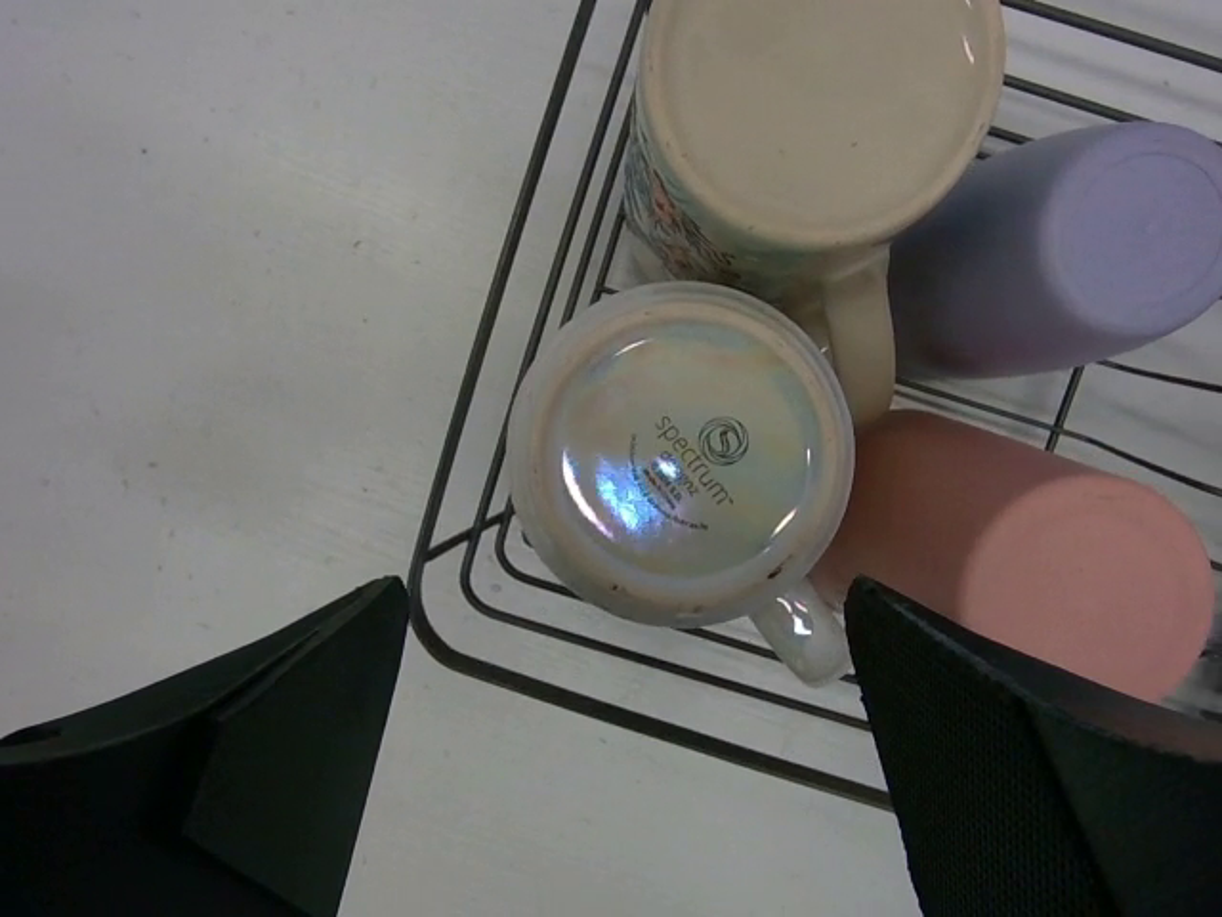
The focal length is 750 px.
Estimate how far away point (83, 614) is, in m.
0.336
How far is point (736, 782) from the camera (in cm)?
34.0
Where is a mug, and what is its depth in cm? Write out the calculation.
Position in the image: (680, 438)
Endpoints: (676, 626), (682, 283)
Apparent size = √((682 − 676)² + (626 − 283)²) = 343 px
Actual size ≈ 8.4 cm
Depth = focal length × actual size ÷ apparent size = 750 × 8.4 ÷ 343 = 18.4 cm
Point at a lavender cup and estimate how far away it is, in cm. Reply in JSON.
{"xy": [1072, 249], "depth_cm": 18.1}
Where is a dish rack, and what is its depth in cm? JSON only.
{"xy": [711, 692], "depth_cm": 33.5}
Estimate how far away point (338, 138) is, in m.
0.307
